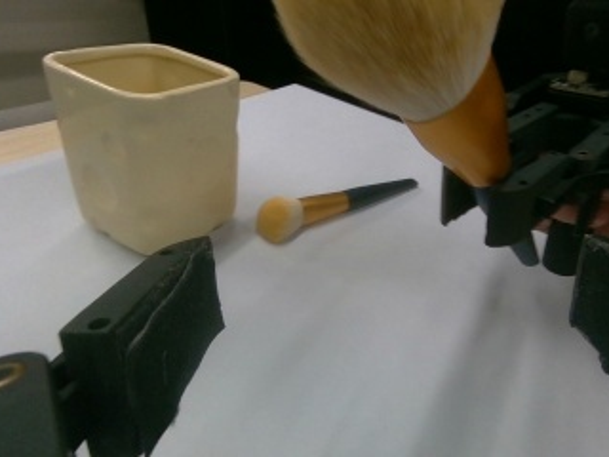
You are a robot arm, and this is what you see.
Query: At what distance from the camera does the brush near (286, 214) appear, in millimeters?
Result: 293
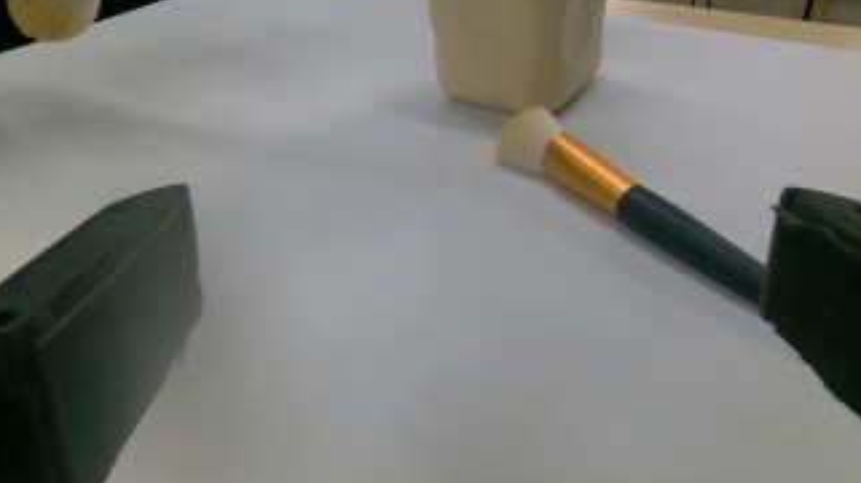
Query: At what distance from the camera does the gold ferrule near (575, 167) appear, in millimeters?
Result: 257
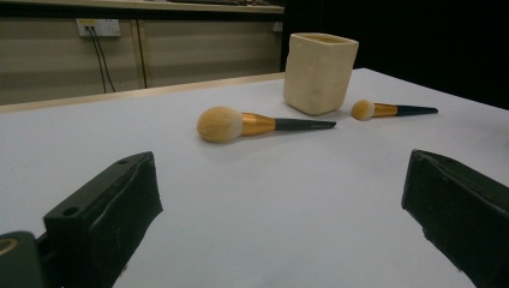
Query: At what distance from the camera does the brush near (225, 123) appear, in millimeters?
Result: 302
